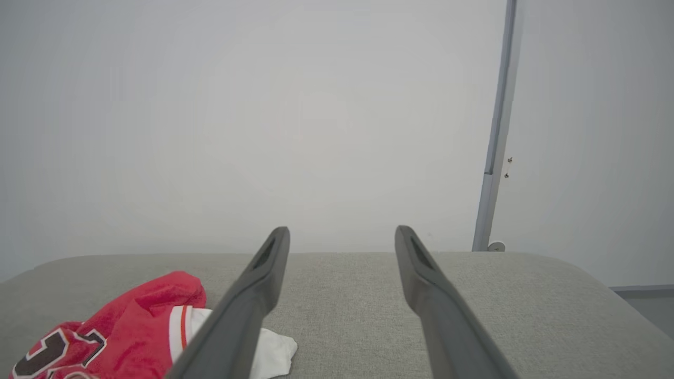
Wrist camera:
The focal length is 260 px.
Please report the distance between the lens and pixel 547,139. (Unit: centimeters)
The depth is 59.0 cm.
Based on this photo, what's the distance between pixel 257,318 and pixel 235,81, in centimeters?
About 55.7 cm apart.
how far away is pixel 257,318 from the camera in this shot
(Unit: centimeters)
About 7.6 cm from the camera.
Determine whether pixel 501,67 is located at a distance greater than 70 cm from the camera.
no
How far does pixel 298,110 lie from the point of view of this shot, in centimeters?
That's 54.9 cm.
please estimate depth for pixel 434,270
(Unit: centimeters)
8.1 cm from the camera.
